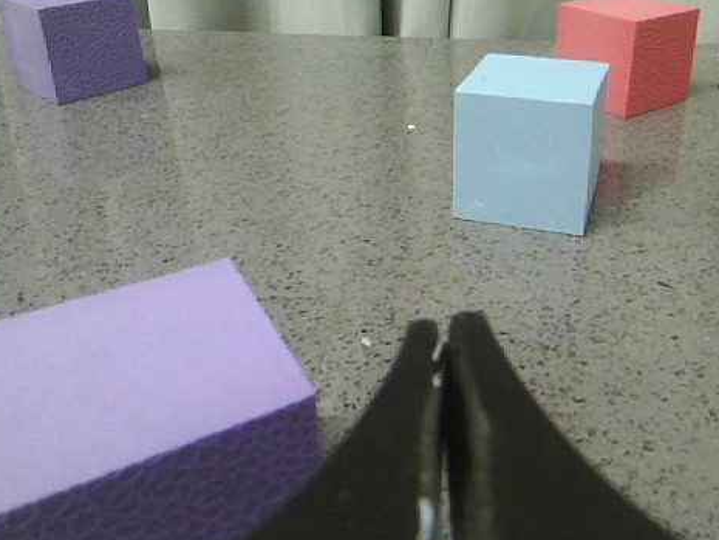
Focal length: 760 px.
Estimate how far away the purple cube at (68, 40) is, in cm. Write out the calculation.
Actual size: about 8.0 cm
Opposite edges: (12, 54), (137, 24)
Size in pixels = sqrt((137 - 12)^2 + (54 - 24)^2) = 129 px
Distance = focal length * actual size / size in pixels = 760 * 8.0 / 129 = 47.1 cm
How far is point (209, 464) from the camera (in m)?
0.144
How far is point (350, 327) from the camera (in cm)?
27.1
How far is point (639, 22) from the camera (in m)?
0.438
